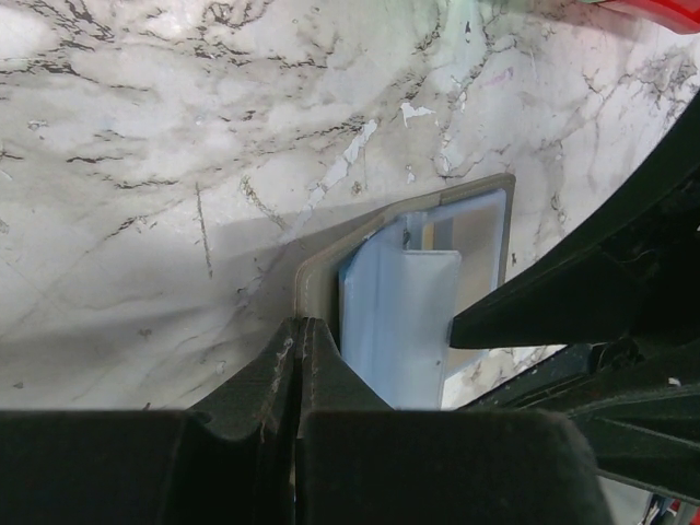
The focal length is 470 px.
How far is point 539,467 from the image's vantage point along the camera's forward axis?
3.2 cm

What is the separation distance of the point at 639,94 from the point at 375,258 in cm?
26.6

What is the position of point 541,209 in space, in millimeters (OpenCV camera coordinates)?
(115, -32, 289)

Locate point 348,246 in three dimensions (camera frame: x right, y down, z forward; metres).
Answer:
(-0.001, -0.006, 0.186)

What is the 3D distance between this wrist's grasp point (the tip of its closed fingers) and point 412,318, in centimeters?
4.4

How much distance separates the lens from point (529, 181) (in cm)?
27.1

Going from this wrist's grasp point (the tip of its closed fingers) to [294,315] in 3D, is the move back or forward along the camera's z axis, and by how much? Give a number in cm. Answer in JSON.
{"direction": "forward", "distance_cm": 3.7}

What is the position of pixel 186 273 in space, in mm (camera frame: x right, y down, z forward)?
(-53, 4, 150)

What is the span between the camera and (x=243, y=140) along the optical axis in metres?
0.15

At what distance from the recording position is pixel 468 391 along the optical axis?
299mm

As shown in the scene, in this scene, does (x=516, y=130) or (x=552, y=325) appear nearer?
(x=552, y=325)

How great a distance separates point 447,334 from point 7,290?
0.468 ft

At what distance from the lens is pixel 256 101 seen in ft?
0.49

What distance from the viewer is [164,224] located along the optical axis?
141 millimetres

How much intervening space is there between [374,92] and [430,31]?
0.04 meters

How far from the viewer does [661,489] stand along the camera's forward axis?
14.7 centimetres

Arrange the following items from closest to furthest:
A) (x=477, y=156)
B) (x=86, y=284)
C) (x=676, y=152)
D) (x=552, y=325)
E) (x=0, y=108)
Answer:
(x=0, y=108) < (x=86, y=284) < (x=676, y=152) < (x=552, y=325) < (x=477, y=156)

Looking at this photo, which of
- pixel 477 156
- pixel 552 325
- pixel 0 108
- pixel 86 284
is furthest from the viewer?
pixel 477 156

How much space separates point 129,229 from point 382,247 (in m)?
0.09

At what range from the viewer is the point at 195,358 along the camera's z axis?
0.16 m

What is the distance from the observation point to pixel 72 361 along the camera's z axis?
0.14 metres

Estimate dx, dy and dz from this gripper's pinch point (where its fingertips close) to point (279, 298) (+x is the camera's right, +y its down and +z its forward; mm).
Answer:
(-12, -7, 30)

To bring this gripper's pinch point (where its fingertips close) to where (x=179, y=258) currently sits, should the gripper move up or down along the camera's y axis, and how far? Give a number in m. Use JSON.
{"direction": "up", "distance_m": 0.022}

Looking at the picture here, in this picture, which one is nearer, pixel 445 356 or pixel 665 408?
pixel 665 408

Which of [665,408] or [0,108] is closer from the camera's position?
[0,108]

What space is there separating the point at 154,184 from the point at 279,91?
0.165 feet

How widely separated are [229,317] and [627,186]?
14.5 cm
